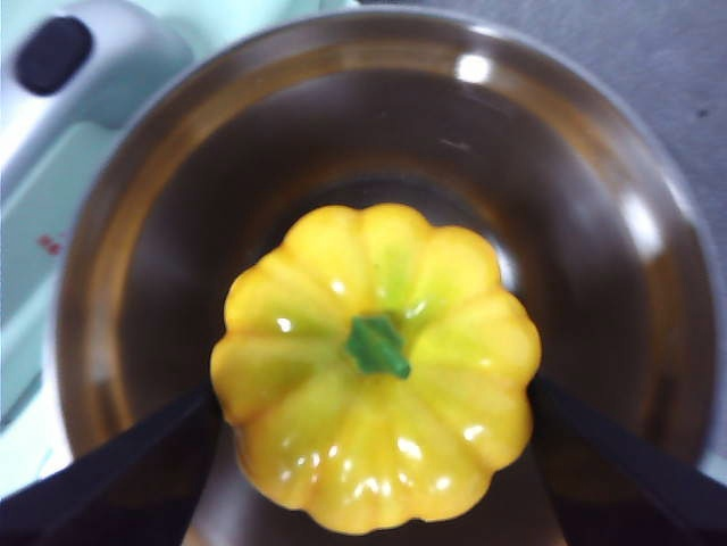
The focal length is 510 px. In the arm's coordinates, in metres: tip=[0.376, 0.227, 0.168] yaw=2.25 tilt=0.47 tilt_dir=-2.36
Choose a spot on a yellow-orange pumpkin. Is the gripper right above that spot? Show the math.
Yellow-orange pumpkin: pixel (375, 364)
Where the gripper would land: (376, 394)
Offset right in the image ~ 0.001 m
Offset up in the image ~ 0.009 m
Image right, in the arm's axes = (cos(yaw), sin(yaw)) = (cos(2.25), sin(2.25)) = (-0.628, 0.778)
Image up, in the arm's axes = (-sin(yaw), cos(yaw)) = (-0.778, -0.628)
Move = offset right * image right + offset up * image up = 0.001 * (-0.628, 0.778) + 0.009 * (-0.778, -0.628) = (-0.008, -0.005) m
Target = tip + move = (0.376, 0.227) + (-0.008, -0.005) = (0.368, 0.222) m
Distance to move = sqrt((-0.008)**2 + (-0.005)**2) = 0.009 m
Lined up (within 0.02 m)? 0.009 < 0.02, so yes
